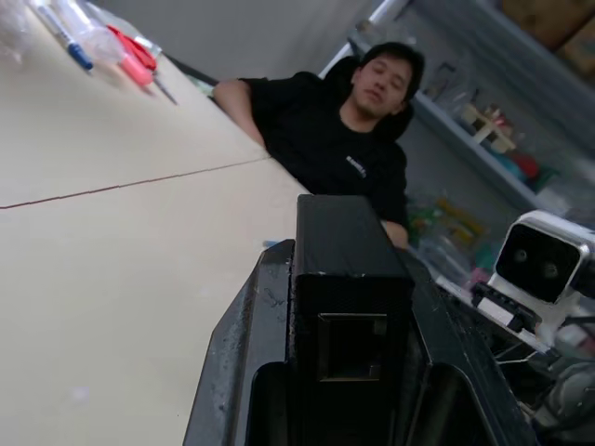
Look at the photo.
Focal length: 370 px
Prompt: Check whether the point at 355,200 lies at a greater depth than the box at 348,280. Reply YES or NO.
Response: YES

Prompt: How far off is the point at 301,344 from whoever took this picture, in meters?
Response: 0.063 m

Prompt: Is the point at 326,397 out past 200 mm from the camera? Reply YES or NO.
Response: NO

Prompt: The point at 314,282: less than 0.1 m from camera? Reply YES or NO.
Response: YES

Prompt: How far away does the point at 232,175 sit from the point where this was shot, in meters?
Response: 0.467 m

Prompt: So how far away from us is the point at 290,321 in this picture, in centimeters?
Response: 6.5 cm

